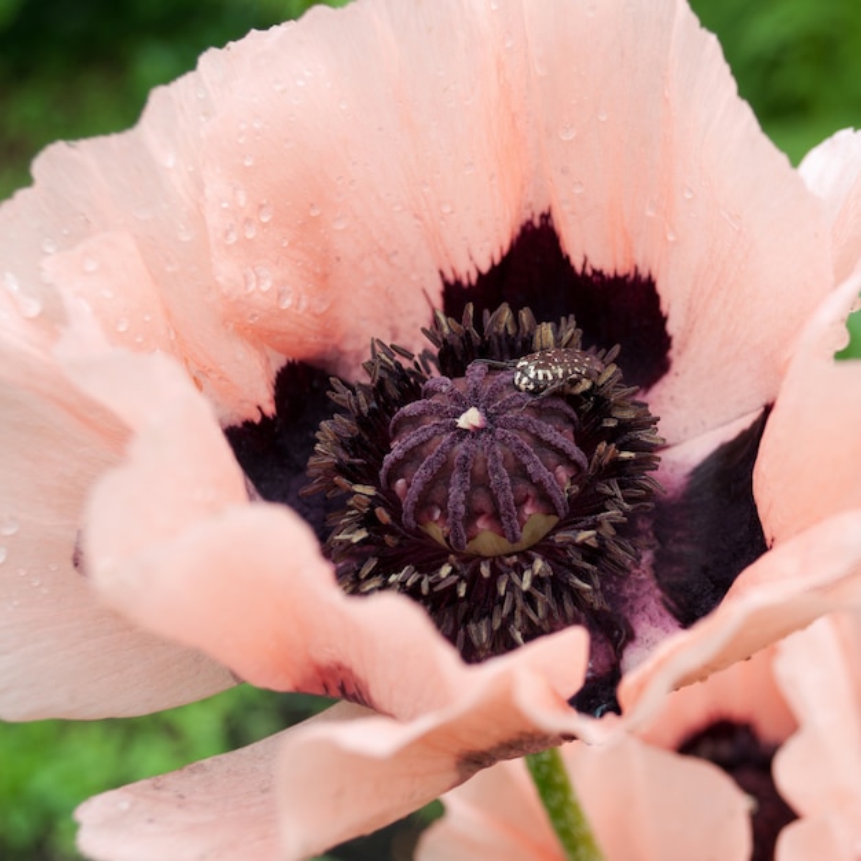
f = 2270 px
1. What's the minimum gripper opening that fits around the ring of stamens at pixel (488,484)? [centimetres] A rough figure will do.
4 centimeters
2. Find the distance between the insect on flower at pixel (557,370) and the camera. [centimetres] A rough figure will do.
29 centimeters
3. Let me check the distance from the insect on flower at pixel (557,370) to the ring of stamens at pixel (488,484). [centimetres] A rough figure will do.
2 centimeters
